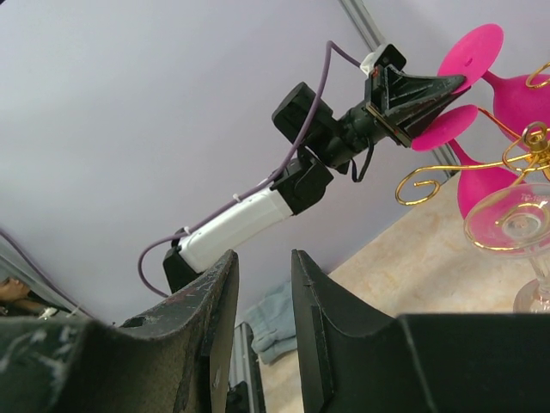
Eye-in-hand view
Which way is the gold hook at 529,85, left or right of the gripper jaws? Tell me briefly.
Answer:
Going by the photo, right.
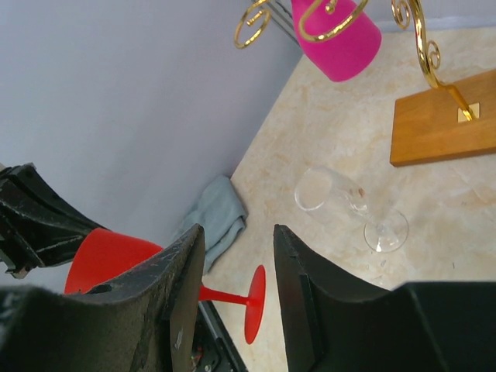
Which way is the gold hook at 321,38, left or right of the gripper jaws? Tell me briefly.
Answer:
Going by the photo, right.
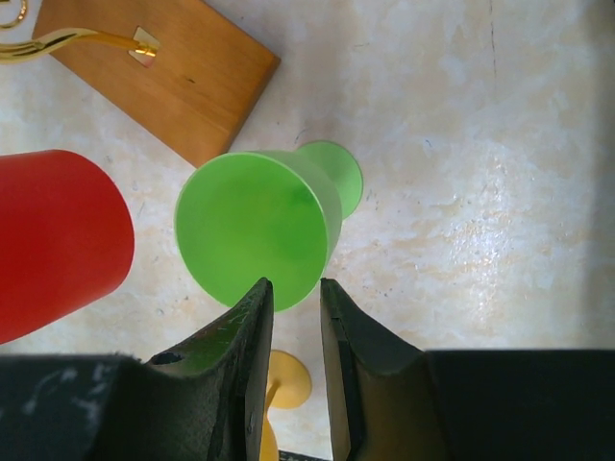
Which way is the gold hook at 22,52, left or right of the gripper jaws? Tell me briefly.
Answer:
Going by the photo, left.
